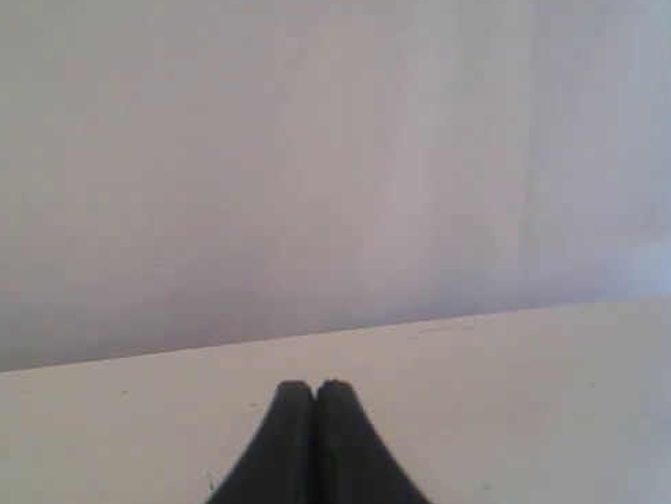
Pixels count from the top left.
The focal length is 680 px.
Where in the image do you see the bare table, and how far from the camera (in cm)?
(x=33, y=474), 53.9 centimeters
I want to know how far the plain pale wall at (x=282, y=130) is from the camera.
76.5 centimeters
